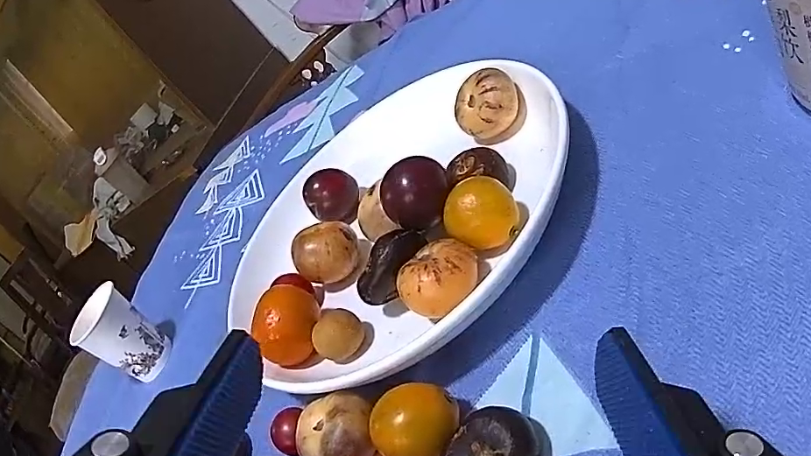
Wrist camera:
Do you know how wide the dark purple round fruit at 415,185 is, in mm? 37 mm.
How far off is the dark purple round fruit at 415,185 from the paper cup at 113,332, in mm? 330 mm.
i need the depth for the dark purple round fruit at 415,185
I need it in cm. 28.1 cm.
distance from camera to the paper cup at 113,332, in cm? 41.1 cm.
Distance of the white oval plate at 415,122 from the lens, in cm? 41.1 cm.
